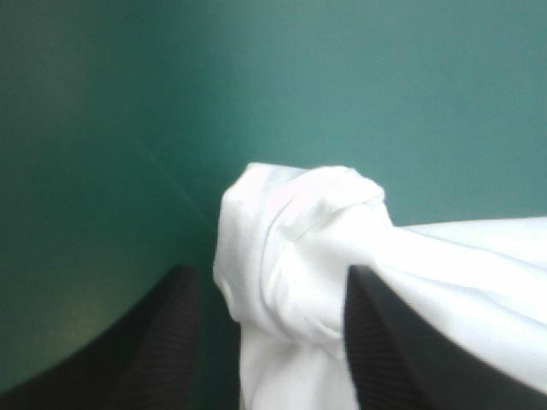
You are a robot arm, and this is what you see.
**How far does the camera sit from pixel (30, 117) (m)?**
0.202 m

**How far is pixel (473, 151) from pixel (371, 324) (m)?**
0.135 m

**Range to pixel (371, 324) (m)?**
0.093 m

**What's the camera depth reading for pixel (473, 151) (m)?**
0.197 m

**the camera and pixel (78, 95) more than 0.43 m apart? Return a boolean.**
false

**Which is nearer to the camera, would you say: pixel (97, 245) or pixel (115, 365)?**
pixel (115, 365)

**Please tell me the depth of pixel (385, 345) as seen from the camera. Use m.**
0.084 m

